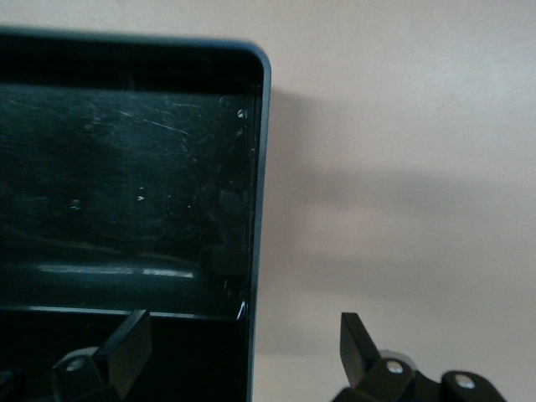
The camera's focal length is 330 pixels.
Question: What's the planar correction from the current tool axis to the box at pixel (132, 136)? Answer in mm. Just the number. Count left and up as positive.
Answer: [100, 101]

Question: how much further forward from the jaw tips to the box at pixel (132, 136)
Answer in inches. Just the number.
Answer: 4.4

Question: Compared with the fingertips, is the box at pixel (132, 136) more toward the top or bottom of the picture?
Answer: top

